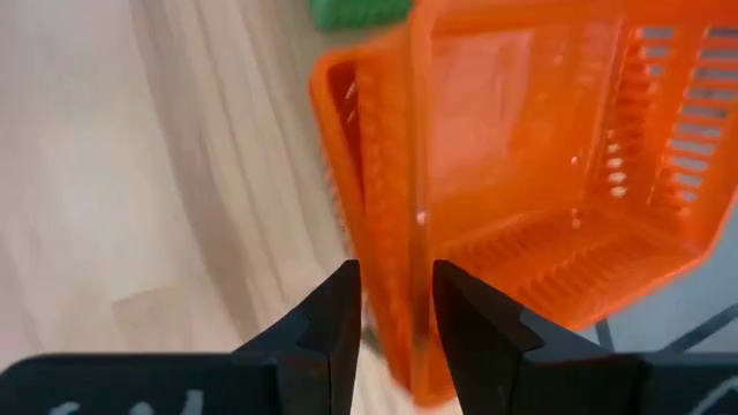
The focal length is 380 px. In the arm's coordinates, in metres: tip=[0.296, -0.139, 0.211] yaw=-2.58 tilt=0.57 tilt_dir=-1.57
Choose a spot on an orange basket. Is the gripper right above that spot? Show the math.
Orange basket: pixel (526, 121)
Spot straight below the gripper: (296, 260)
Offset right in the image: about 0.081 m
Offset up in the image: about 0.068 m
Image right, in the arm's axes = (cos(yaw), sin(yaw)) = (cos(-2.58), sin(-2.58)) = (-0.846, -0.533)
Image up, in the arm's axes = (-sin(yaw), cos(yaw)) = (0.533, -0.846)
Move = offset right * image right + offset up * image up = 0.081 * (-0.846, -0.533) + 0.068 * (0.533, -0.846) = (-0.032, -0.101) m
Target = tip + move = (0.296, -0.139) + (-0.032, -0.101) = (0.264, -0.240) m
Distance to move = sqrt((-0.032)^2 + (-0.101)^2) = 0.106 m
Lined up (within 0.02 m)? 0.106 >= 0.02, so no
